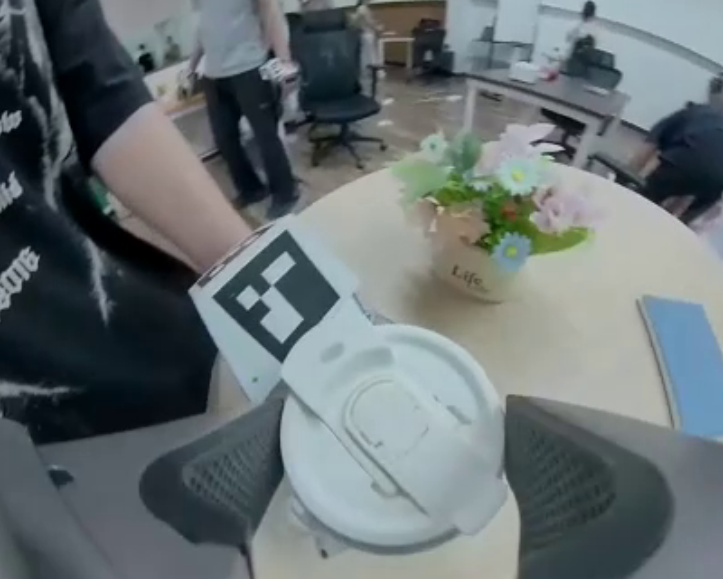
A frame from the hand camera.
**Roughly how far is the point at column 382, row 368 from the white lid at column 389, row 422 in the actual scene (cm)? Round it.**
2cm

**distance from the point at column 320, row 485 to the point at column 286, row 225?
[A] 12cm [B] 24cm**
A

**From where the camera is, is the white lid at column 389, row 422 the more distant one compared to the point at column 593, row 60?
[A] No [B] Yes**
A

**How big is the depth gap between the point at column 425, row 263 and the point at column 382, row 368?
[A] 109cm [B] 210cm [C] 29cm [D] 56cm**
C

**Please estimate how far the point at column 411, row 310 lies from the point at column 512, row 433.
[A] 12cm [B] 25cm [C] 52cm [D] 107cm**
B

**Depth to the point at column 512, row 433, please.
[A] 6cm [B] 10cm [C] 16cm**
B

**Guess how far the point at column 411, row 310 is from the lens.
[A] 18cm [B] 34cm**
B

